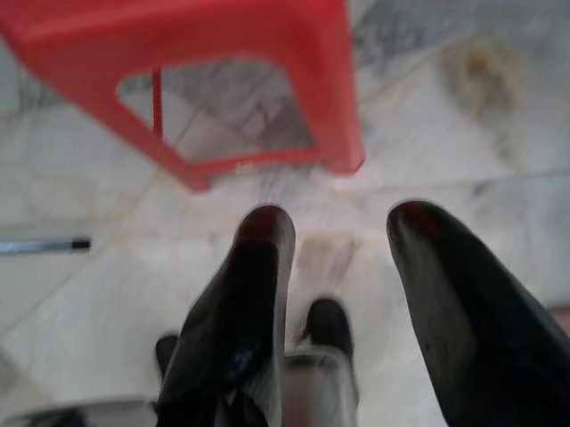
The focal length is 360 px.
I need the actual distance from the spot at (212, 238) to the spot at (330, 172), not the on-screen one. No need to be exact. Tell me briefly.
They're about 25 centimeters apart.
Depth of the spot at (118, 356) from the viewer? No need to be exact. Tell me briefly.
67 centimeters.
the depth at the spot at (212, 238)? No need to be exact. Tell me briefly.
Estimated at 66 centimeters.
